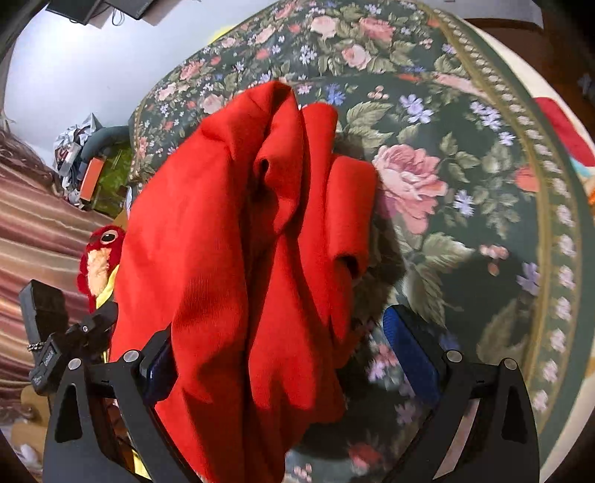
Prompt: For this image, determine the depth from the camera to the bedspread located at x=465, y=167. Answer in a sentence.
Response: The camera sees the bedspread located at x=465, y=167 at a depth of 4.0 inches.

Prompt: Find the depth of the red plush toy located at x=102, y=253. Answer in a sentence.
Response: Seen from the camera, the red plush toy located at x=102, y=253 lies at a depth of 19.7 inches.

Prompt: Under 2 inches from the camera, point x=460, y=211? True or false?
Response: False

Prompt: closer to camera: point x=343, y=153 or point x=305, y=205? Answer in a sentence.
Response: In this photo, of point x=343, y=153 and point x=305, y=205, the one closer to the camera is point x=305, y=205.

